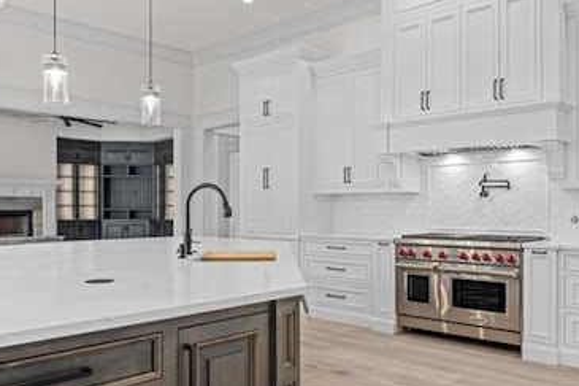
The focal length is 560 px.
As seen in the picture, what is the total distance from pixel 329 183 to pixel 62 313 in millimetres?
4793

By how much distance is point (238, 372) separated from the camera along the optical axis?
1.63 metres

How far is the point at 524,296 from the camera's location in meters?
4.20

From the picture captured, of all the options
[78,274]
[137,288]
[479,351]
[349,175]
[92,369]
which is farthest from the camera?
[349,175]

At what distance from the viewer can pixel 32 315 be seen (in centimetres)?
129

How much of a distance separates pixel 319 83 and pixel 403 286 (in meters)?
2.40

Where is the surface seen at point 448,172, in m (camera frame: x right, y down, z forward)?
(1.52, -0.20, 5.34)

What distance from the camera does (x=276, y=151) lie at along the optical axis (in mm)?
6208

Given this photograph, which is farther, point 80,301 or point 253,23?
point 253,23

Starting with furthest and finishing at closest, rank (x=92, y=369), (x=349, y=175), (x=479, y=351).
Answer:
1. (x=349, y=175)
2. (x=479, y=351)
3. (x=92, y=369)

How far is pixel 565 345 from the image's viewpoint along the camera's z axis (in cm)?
399

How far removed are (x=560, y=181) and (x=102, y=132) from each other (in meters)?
10.00

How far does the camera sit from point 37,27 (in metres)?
6.46

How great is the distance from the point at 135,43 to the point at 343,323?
14.6 ft

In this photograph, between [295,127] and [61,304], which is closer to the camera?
[61,304]

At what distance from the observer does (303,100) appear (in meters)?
6.05

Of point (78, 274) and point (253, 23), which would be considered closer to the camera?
point (78, 274)

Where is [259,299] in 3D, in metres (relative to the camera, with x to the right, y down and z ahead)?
(-0.09, 0.31, 1.64)

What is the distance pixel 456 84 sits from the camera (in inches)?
186

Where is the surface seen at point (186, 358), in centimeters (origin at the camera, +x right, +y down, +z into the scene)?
(-27, 44, 148)

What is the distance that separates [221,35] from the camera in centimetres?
725

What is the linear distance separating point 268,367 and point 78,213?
11.4 metres

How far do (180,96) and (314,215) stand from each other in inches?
117
